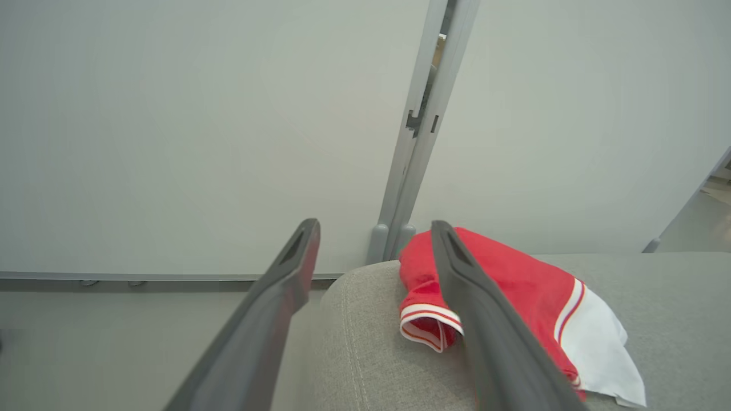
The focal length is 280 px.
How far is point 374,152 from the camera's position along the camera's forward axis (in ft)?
1.853

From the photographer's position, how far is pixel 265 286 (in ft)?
0.255

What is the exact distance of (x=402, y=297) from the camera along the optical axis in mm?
323

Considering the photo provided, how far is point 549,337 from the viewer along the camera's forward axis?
0.720 ft

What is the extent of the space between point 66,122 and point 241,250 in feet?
1.211

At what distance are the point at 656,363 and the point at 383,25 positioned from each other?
56.2 cm

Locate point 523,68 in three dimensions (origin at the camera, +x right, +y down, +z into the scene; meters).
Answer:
(0.308, -0.266, 0.531)

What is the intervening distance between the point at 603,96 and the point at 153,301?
111.6 cm

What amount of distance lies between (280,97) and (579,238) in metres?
0.911

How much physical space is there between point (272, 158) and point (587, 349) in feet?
1.695

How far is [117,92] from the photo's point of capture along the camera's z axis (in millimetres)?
423

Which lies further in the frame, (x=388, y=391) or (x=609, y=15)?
(x=609, y=15)

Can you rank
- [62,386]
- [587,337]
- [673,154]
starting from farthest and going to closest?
[673,154]
[62,386]
[587,337]

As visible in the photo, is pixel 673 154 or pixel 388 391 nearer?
pixel 388 391

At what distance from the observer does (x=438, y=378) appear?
0.798 feet

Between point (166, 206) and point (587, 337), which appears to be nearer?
point (587, 337)

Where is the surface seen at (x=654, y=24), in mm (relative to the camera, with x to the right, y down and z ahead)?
(592, -370, 527)

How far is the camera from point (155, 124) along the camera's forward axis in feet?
1.501

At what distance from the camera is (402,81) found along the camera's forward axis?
50.8 centimetres

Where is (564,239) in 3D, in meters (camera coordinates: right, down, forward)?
(0.591, 0.100, 0.813)

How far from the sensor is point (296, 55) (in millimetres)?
451

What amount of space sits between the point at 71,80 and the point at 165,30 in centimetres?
16.7

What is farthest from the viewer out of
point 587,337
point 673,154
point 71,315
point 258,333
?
point 673,154
